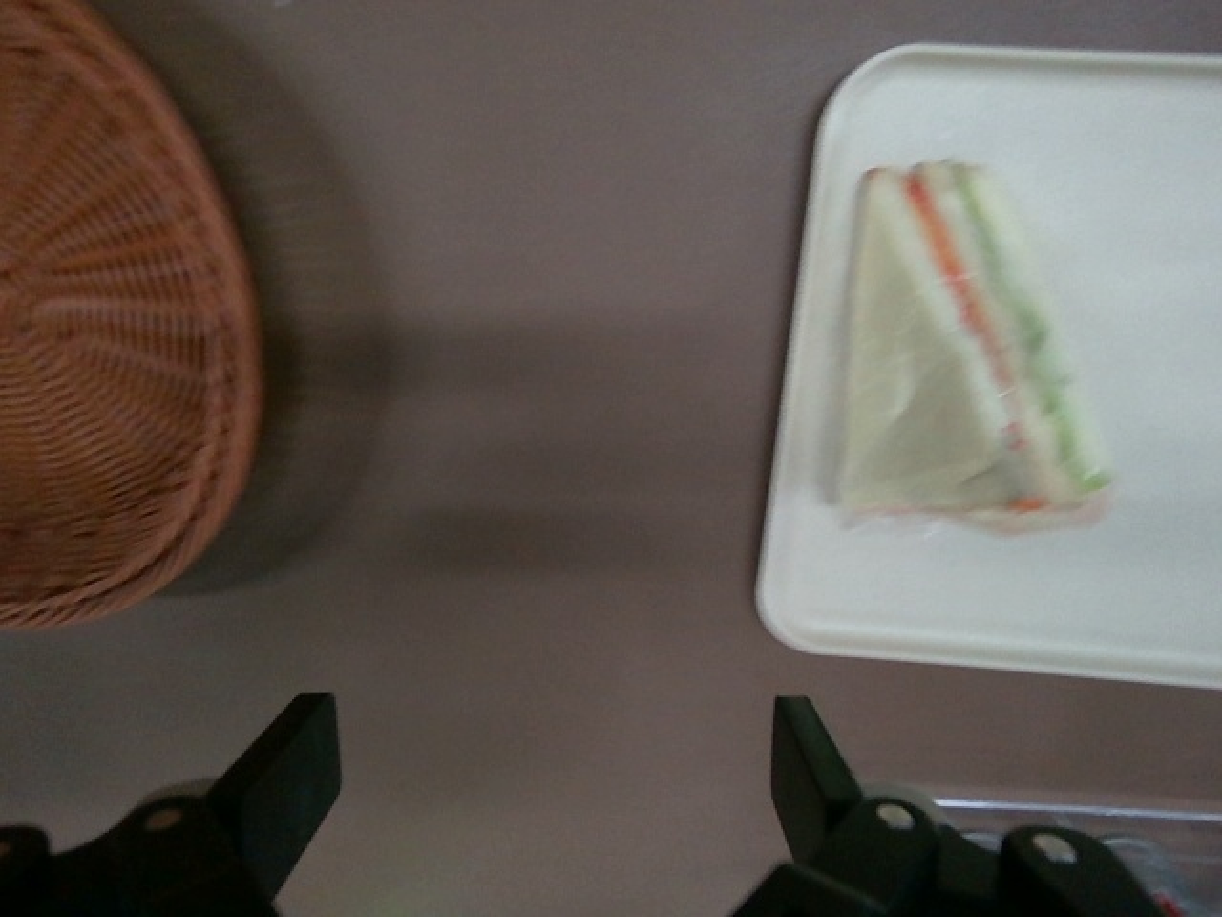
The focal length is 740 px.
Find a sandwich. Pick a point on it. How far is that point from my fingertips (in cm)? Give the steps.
Where the fingertips would meet: pixel (561, 706), depth ≈ 16.3 cm
Sandwich: pixel (969, 425), depth ≈ 28.2 cm
Forward = object depth - fingertip depth = 28.2 - 16.3 = 11.9 cm
Right of the fingertips ≈ 14.7 cm
Down from the fingertips ≈ -6.9 cm
Distance = √(forward² + right² + down²) = √(11.9² + 14.7² + (-6.9)²) = 20.1 cm
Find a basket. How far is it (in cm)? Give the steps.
Position in the image: (128, 325)
Edges: (130, 52), (130, 604)
Size in the image = 604 - 52 = 552 px
Real size ≈ 22.4 cm
Distance = focal length × real size / size in the image = 740 × 22.4 / 552 = 30.0 cm
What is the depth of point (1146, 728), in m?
0.38
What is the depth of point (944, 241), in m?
0.29
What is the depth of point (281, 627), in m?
0.40
